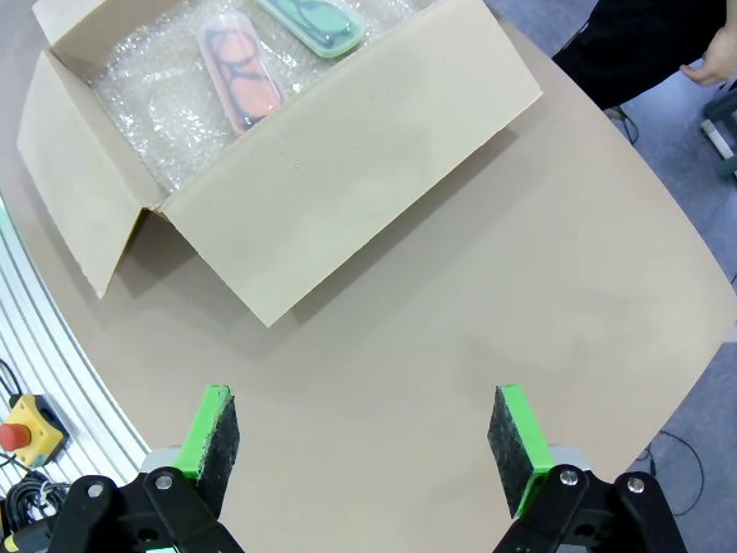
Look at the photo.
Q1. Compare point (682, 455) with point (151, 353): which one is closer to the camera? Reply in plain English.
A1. That's point (151, 353).

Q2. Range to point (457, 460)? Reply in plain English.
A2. Maybe 398 millimeters.

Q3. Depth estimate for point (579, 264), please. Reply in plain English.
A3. Its depth is about 424 millimeters.

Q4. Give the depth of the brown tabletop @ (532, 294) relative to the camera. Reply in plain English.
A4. It's 419 millimeters away.

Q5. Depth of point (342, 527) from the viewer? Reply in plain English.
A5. 388 millimeters.

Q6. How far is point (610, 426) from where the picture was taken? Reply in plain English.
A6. The depth is 402 millimeters.

